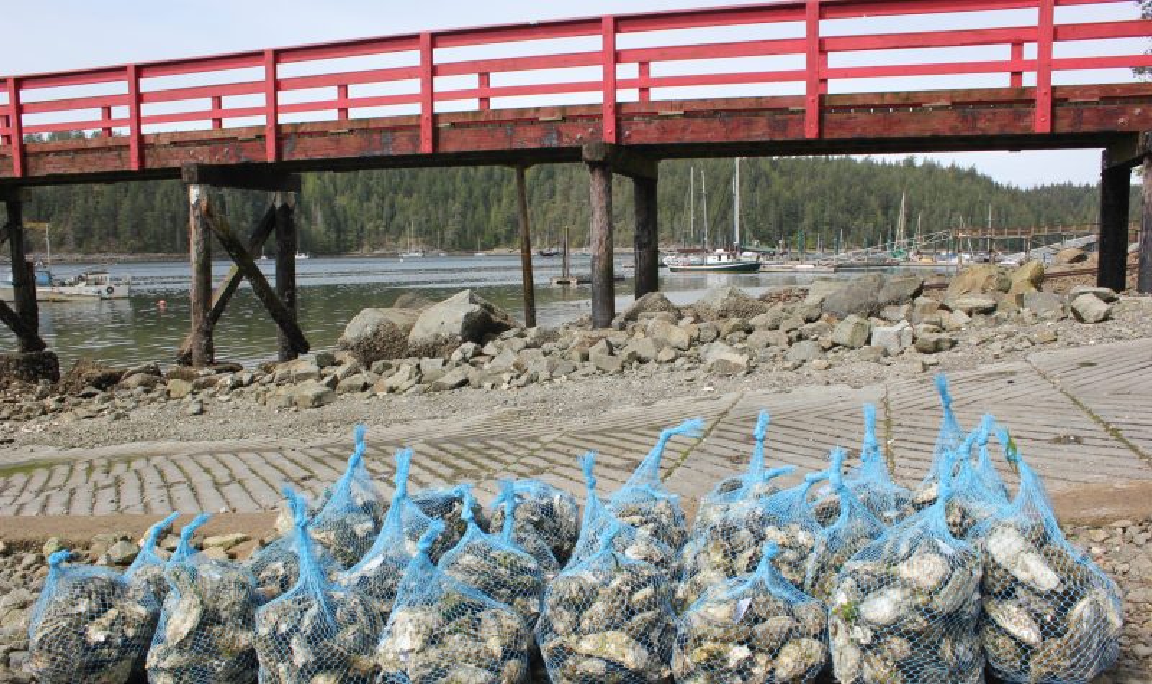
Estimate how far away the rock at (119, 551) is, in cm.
535.2
